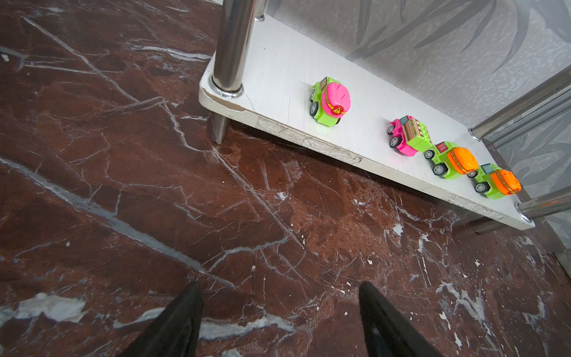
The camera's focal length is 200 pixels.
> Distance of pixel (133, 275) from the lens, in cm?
About 14.6 cm.
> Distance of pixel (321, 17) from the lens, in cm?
About 44.0 cm.
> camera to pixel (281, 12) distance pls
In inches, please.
About 17.0 in.
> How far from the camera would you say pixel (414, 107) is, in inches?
About 13.8 in.
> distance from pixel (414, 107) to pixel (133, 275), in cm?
About 42.7 cm.
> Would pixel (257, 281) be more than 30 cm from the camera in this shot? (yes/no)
No.
